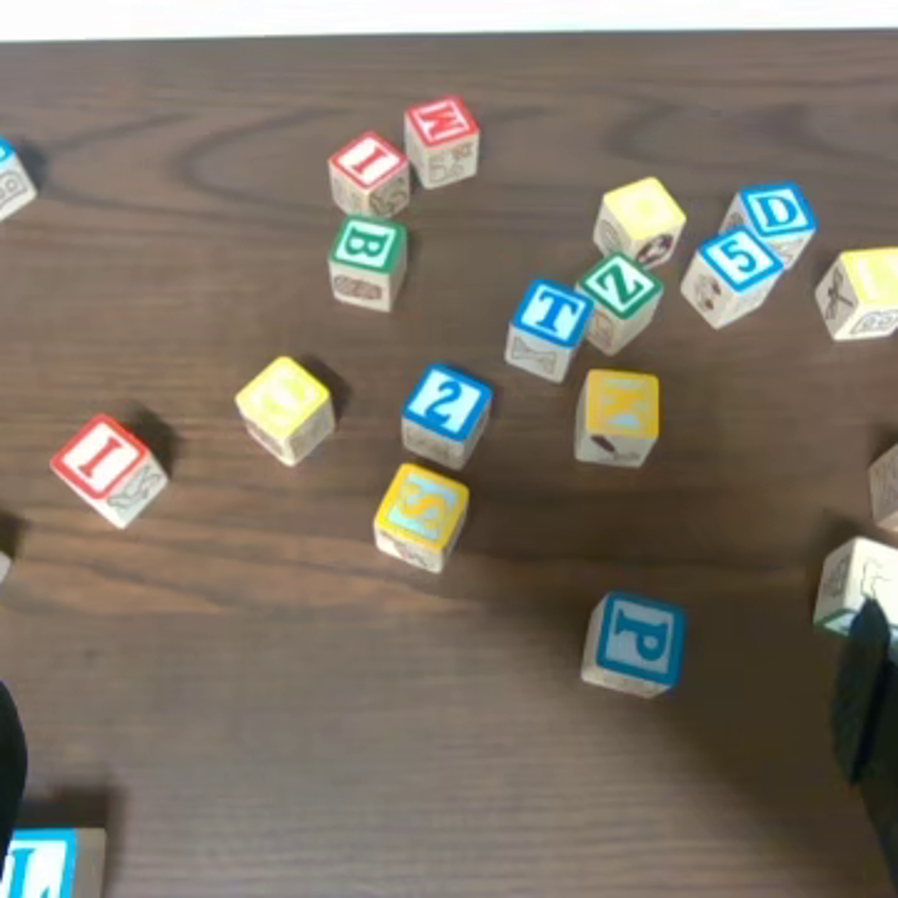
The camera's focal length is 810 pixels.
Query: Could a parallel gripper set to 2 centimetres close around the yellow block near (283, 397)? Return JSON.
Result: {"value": false}
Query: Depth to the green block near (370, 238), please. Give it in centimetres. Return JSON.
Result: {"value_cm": 38.1}
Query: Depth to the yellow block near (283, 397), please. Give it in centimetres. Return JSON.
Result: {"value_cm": 34.3}
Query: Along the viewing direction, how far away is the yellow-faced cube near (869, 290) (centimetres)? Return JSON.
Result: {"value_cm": 36.9}
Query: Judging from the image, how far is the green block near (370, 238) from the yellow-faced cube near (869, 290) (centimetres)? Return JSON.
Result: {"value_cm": 23.1}
